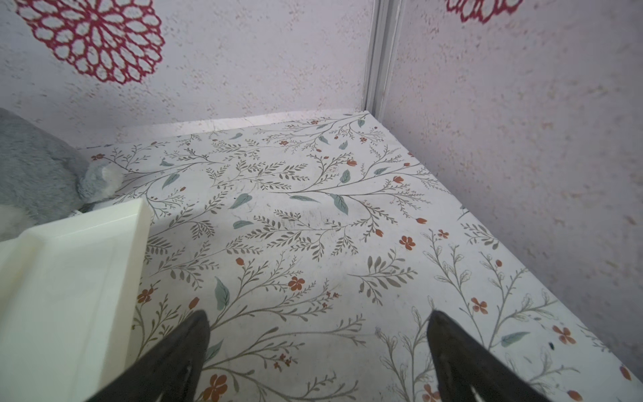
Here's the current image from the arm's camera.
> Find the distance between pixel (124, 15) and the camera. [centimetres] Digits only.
35.0
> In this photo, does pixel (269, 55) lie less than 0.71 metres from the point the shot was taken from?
Yes
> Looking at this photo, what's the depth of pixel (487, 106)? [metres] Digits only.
0.293
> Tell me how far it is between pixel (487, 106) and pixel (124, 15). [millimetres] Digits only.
549
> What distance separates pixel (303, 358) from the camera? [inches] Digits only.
6.9
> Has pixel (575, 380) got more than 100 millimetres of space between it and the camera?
Yes
